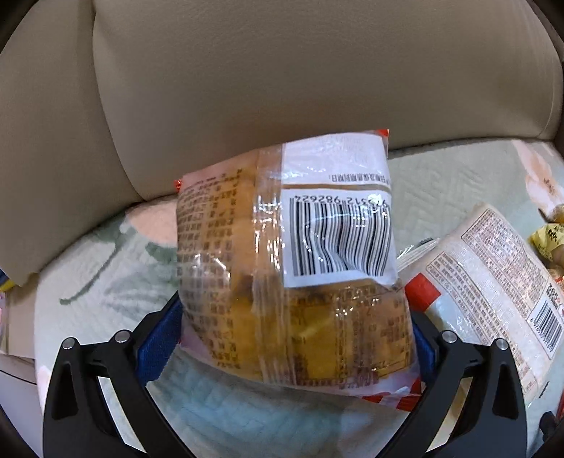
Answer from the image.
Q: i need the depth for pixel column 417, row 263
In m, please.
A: 0.099
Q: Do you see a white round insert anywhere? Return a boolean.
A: false
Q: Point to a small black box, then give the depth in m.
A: not found
